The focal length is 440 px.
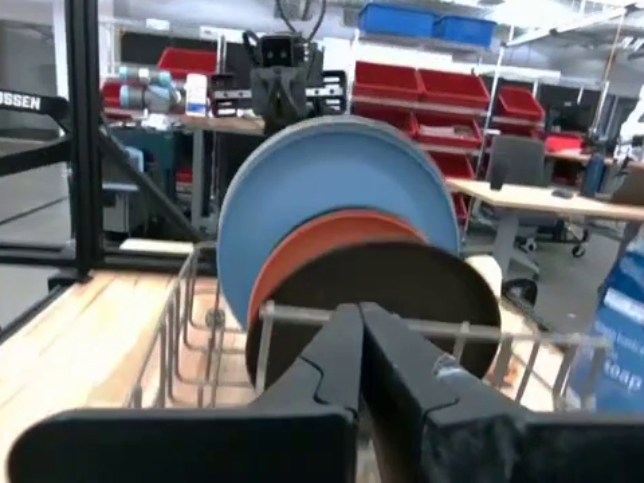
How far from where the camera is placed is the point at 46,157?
0.76m

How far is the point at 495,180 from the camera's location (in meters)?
2.43

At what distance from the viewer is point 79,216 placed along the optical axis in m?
0.70

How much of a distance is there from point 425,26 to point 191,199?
6.860 feet

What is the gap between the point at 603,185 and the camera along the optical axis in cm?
270.0

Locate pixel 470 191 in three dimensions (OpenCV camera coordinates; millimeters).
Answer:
(799, -272, 2351)

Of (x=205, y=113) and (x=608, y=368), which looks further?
(x=205, y=113)

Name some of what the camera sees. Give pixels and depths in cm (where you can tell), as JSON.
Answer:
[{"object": "orange plate", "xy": [306, 255]}, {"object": "blue plate", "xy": [340, 175], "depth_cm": 48.5}, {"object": "black plate", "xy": [387, 290], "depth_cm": 30.5}]

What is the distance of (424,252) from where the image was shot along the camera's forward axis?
11.75 inches

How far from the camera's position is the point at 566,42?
14.105 ft

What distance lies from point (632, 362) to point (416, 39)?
330.8cm

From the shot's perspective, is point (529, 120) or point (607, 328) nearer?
point (607, 328)

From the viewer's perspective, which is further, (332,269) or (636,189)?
(636,189)

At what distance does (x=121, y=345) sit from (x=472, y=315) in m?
0.42

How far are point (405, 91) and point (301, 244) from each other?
3.30m

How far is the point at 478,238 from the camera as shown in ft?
12.06

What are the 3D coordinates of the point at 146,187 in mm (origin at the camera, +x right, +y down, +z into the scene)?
(-287, -89, 705)

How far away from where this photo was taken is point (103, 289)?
66.4 centimetres
